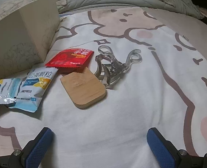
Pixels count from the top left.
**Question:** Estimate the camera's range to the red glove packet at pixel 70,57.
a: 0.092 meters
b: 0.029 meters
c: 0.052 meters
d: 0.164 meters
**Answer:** d

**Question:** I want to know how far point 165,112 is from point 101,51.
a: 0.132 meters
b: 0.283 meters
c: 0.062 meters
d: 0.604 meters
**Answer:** a

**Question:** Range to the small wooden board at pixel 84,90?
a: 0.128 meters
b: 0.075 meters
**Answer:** a

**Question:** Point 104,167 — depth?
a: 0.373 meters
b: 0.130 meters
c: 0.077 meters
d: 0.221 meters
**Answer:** c

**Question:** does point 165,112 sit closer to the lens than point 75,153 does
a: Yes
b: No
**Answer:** b

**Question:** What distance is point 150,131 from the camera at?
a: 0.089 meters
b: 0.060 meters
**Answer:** a

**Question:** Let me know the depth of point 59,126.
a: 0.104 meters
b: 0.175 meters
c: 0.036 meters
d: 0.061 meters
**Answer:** a

